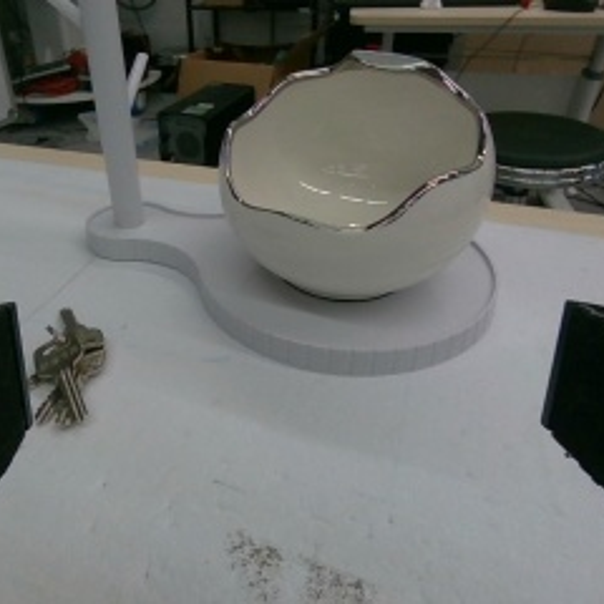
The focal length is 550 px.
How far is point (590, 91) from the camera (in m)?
1.609
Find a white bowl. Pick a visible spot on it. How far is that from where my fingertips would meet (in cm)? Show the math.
Where the fingertips would meet: at (269, 333), depth ~ 11.2 cm
White bowl: at (358, 157), depth ~ 31.9 cm
Ahead = object depth - fingertip depth = 31.9 - 11.2 = 20.7 cm
Right of the fingertips ~ 6.9 cm
Down from the fingertips ~ -9.1 cm
Distance = sqrt(ahead**2 + right**2 + down**2) = sqrt(20.7**2 + 6.9**2 + (-9.1)**2) = 23.6 cm
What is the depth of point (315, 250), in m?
0.243
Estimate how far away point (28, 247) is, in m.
0.371
